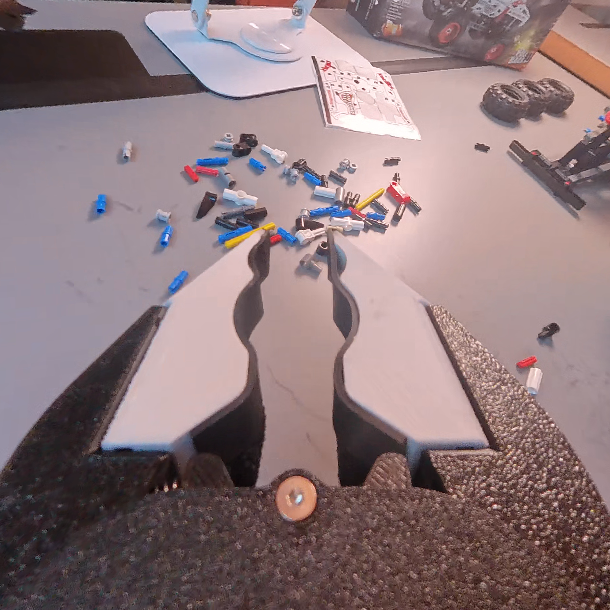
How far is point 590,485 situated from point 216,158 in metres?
0.274

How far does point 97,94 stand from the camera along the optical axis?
0.277m

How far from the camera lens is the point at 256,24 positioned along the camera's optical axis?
0.379 m

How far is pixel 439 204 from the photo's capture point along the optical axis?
1.021 ft

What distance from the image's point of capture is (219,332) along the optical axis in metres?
0.088

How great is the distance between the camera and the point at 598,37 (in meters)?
0.637

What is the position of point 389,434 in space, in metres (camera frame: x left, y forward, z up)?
(-0.016, 0.069, -0.024)

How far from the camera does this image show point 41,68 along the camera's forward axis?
0.276 meters

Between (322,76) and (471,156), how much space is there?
0.183m

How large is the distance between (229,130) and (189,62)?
10.2cm

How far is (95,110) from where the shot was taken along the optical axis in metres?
0.268

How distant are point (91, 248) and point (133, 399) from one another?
17.2 centimetres

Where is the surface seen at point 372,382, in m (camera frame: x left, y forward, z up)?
(-0.014, 0.076, -0.016)

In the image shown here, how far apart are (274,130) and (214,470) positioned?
1.019 feet

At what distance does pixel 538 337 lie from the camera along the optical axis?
258 millimetres

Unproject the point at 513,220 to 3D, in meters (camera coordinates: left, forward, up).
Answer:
(-0.194, 0.324, 0.079)

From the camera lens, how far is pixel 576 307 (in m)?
0.284

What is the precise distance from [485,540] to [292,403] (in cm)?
14.7
